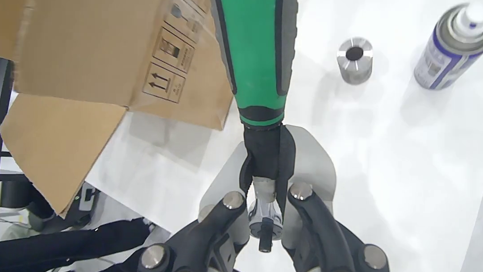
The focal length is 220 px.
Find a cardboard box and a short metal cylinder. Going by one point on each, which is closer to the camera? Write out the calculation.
Cardboard box: at (116, 31), depth ≈ 18.8 cm
Short metal cylinder: at (354, 56), depth ≈ 23.7 cm
Depths: 18.8 < 23.7
Answer: cardboard box
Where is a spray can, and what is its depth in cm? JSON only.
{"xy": [465, 30], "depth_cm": 14.9}
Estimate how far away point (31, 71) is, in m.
0.128
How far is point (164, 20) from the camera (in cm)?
23.5
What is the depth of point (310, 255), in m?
0.073
